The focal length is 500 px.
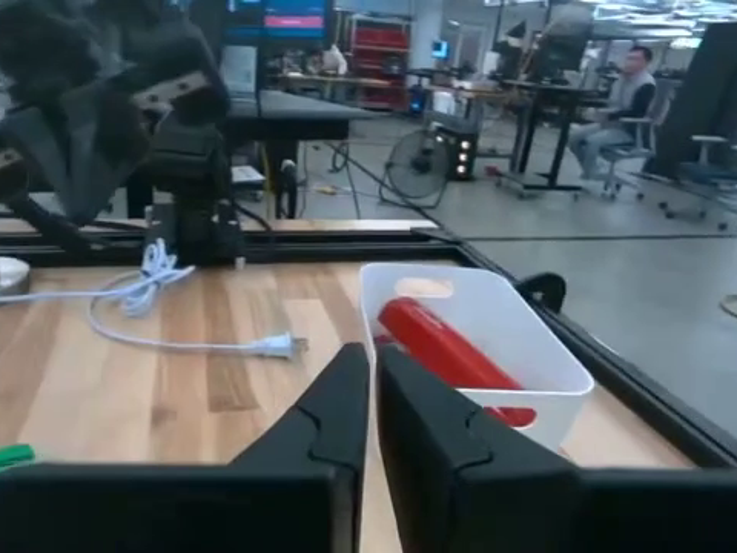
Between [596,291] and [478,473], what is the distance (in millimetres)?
3382

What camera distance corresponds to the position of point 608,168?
17.371 feet

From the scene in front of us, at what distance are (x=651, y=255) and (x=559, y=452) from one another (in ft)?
13.005

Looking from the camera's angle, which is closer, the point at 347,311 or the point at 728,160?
the point at 347,311

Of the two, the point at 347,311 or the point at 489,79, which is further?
the point at 489,79

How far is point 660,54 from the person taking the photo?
4.971m

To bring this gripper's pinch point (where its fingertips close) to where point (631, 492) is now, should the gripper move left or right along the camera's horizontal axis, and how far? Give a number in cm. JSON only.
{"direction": "right", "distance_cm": 1.8}

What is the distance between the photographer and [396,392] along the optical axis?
8.3 cm

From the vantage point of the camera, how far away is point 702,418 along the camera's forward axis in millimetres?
432

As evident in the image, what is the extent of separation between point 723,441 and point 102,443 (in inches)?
18.09

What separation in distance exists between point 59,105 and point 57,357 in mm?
232

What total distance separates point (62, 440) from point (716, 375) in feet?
9.044

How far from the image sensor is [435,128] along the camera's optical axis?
185.16 inches

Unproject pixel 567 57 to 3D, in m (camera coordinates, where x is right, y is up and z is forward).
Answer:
(1.769, 1.962, 4.675)

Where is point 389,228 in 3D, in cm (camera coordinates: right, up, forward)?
(3.1, 7.6, 80.7)

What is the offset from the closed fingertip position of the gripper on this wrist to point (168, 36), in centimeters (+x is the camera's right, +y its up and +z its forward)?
(-11.8, 15.9, 17.4)

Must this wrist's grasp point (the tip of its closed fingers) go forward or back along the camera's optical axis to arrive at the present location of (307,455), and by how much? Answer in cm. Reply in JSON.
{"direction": "back", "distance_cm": 4.9}

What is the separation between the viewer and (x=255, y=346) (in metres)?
0.458

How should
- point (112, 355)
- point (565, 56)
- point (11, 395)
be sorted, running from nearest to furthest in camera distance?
point (11, 395), point (112, 355), point (565, 56)

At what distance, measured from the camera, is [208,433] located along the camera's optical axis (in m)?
0.358

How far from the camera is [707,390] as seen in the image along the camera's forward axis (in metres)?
2.270

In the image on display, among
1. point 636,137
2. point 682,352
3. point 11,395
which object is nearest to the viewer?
point 11,395

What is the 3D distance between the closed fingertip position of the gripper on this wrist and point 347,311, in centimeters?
45.4

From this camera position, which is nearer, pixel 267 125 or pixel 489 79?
pixel 267 125

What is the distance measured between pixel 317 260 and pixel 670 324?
2.761m

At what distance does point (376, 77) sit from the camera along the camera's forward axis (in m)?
4.701

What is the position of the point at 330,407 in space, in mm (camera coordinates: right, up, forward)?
(-6, -19, 74)
